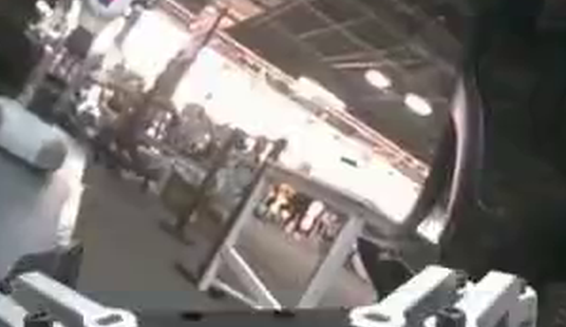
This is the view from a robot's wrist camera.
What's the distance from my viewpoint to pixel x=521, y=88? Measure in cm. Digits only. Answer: 79.6
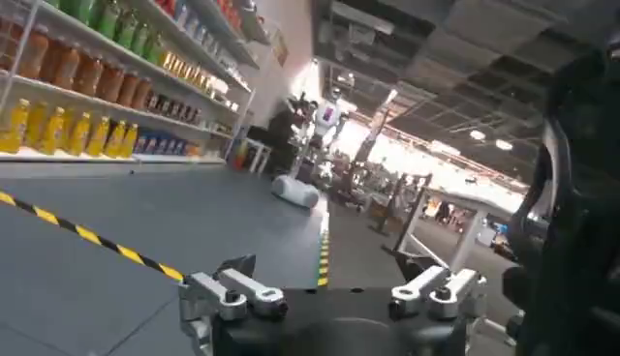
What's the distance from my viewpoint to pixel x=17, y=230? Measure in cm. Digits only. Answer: 105.2
